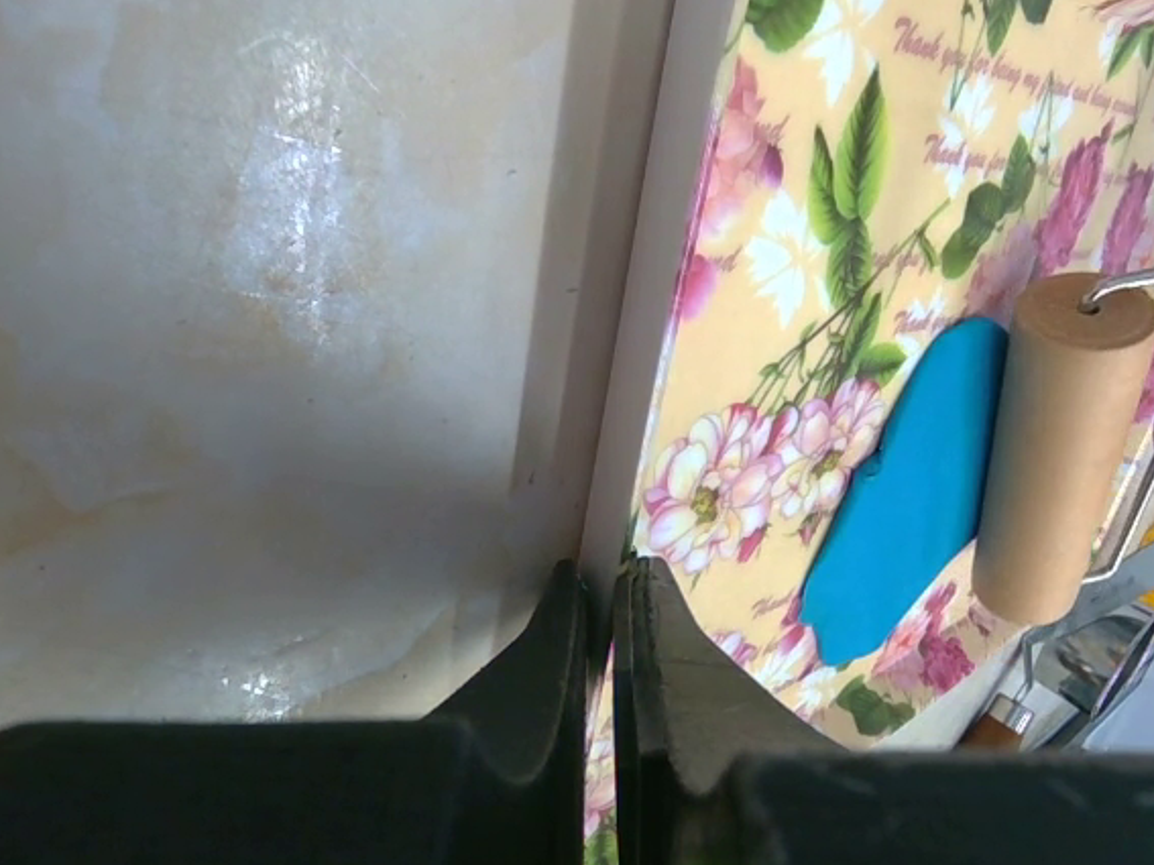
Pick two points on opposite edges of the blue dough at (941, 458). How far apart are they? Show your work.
True size ≈ 9.8 cm
Edges: (826, 663), (1007, 342)
Size in pixels = √((1007 - 826)² + (663 - 342)²) = 369 px
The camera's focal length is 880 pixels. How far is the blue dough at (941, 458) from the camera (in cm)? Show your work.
Depth = focal length · true size / size in pixels = 880 · 9.8 / 369 = 23.4 cm
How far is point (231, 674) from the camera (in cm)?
11.4
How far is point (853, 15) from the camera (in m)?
0.136
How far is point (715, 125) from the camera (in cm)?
11.9
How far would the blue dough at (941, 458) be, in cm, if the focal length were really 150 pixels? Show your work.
Depth = focal length · true size / size in pixels = 150 · 9.8 / 369 = 4.0 cm
